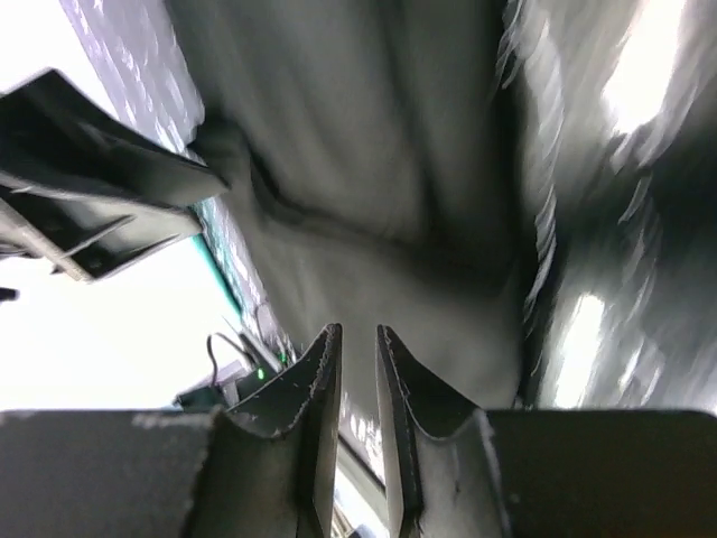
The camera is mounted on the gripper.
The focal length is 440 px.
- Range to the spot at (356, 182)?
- about 0.176 m
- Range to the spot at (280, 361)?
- about 0.564 m
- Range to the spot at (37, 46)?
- about 0.553 m
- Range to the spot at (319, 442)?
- about 0.071 m
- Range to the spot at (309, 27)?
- about 0.147 m
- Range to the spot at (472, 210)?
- about 0.133 m
